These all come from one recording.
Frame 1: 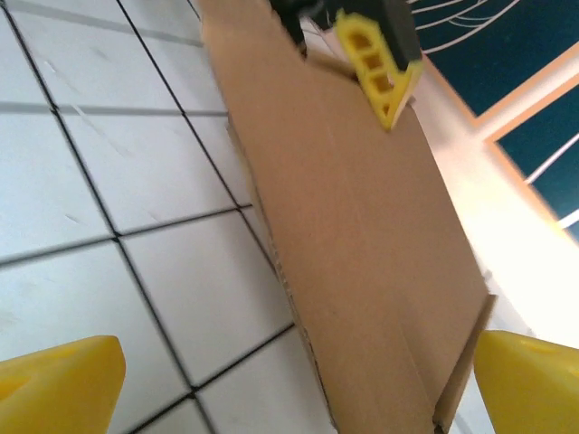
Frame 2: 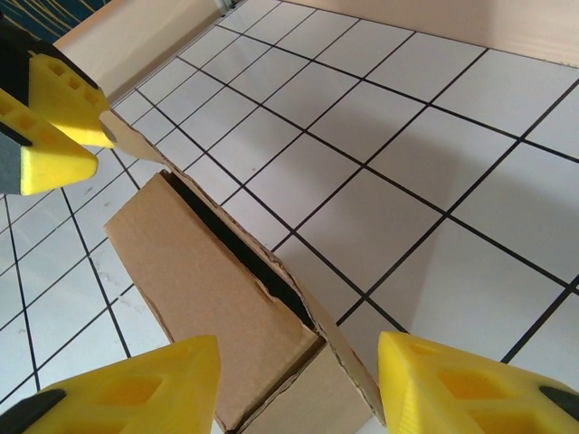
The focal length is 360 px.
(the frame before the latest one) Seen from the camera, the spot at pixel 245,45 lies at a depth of 14.3 centimeters.
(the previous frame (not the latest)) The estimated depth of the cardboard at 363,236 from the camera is 14.4 centimeters.
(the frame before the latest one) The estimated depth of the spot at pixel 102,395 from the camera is 8.5 centimeters.
